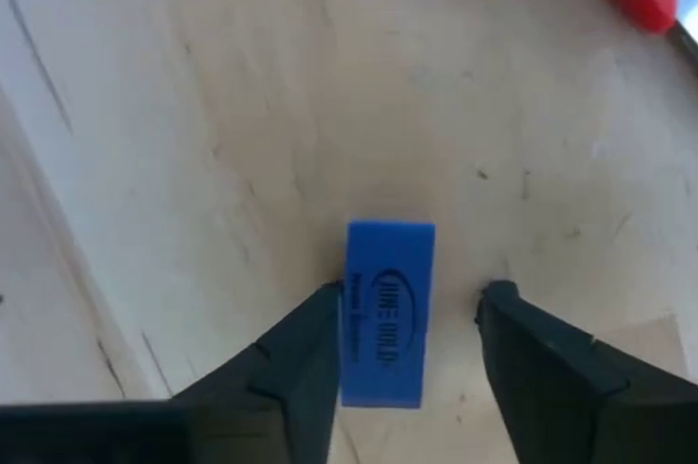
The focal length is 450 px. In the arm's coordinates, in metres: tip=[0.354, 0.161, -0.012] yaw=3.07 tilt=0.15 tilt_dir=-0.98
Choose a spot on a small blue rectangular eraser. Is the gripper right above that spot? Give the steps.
Small blue rectangular eraser: at (389, 313)
Spot straight below the gripper: (422, 306)
Offset right in the picture ≈ -0.006 m
Offset up in the picture ≈ 0.006 m
Picture right, in the arm's axes = (cos(yaw), sin(yaw)) = (cos(3.07), sin(3.07)) = (-0.997, 0.072)
Picture up, in the arm's axes = (-sin(yaw), cos(yaw)) = (-0.072, -0.997)
Move = offset right × picture right + offset up × picture up = -0.006 × (-0.997, 0.072) + 0.006 × (-0.072, -0.997) = (0.006, -0.006) m
Target = tip + move = (0.354, 0.161) + (0.006, -0.006) = (0.360, 0.155) m
Distance to move = √(0.006² + (-0.006)²) = 0.008 m
Lined up (within 0.02 m)? 0.008 < 0.02, so yes
